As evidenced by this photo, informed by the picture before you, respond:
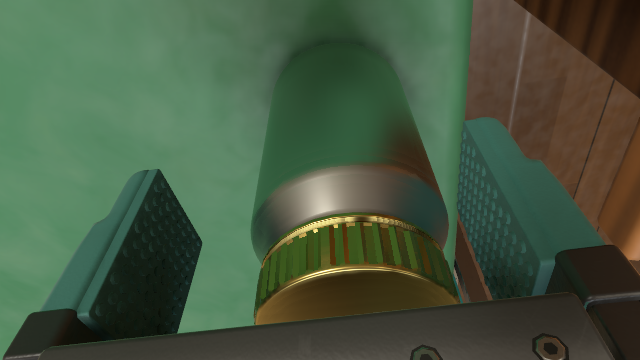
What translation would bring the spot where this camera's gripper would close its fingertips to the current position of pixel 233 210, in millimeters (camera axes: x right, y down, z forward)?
(-58, 18, 132)

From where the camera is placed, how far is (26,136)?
222 mm

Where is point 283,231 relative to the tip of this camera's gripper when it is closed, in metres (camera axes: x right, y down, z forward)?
(-0.010, 0.013, -0.014)

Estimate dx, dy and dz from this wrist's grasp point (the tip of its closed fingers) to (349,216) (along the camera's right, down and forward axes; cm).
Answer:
(0.9, 0.7, -2.6)

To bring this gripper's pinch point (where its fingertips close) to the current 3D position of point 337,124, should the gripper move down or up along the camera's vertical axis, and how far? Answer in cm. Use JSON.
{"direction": "up", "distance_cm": 2.2}

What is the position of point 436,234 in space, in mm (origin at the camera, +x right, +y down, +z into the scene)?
(37, 17, 123)

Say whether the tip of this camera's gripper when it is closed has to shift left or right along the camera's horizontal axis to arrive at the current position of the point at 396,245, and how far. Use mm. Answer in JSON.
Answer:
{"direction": "right", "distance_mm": 21}

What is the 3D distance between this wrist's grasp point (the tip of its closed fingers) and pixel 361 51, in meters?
0.082

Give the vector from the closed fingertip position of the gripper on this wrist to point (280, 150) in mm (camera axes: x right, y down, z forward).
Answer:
(-12, -13, 3)

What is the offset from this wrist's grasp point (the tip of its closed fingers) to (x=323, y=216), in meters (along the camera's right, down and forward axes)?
(0.002, 0.007, -0.020)

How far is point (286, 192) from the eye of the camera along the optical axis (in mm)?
118

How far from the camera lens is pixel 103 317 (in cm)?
9.0

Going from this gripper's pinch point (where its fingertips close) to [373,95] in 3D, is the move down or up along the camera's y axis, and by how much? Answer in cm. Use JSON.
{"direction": "up", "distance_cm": 3.6}

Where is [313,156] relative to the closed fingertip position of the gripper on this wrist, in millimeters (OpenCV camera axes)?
(-1, -10, -11)

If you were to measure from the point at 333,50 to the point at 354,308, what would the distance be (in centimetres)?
11.9

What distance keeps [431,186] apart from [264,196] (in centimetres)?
5.3

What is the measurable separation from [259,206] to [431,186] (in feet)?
0.182

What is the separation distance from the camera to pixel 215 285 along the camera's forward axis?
0.322 m

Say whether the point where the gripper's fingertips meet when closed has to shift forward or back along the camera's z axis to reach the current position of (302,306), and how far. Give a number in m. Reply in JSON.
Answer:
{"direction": "back", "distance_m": 0.028}

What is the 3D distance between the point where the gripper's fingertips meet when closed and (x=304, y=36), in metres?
0.091
